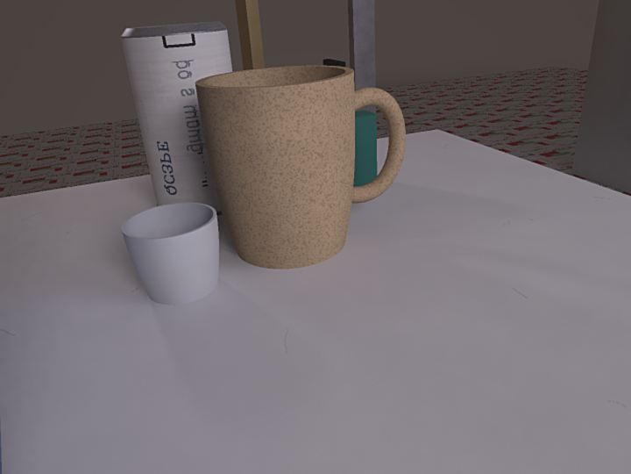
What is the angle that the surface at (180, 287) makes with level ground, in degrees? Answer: Approx. 80 degrees
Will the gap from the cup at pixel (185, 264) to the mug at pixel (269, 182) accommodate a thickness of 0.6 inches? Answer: No
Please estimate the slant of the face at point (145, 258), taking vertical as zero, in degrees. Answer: Approx. 5 degrees
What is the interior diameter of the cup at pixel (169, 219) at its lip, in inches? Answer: Approx. 1.7 inches
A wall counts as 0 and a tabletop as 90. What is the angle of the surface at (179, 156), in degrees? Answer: Approx. 0 degrees
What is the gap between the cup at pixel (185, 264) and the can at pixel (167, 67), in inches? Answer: Approx. 2.6 inches
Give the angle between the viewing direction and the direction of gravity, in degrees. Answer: Approx. 65 degrees
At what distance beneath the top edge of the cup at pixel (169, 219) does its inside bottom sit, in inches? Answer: Approx. 1.4 inches
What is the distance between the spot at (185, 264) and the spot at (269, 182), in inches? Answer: Approx. 2.2 inches
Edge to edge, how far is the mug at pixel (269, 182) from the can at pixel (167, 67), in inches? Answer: Approx. 1.1 inches
